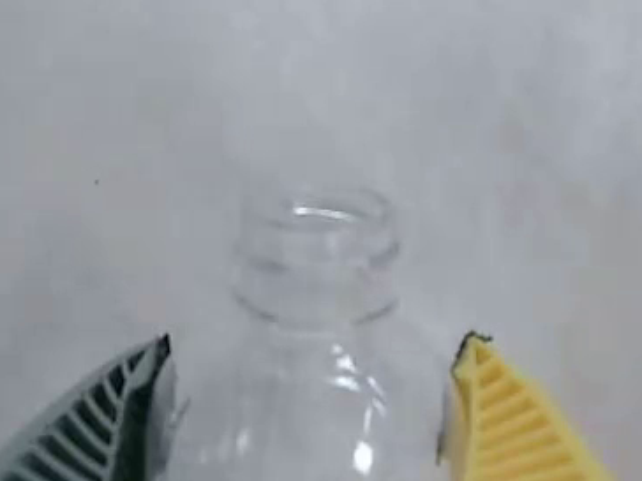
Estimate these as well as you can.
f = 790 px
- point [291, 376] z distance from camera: 14.8 centimetres
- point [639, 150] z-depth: 15.6 centimetres
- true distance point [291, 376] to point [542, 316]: 4.9 centimetres
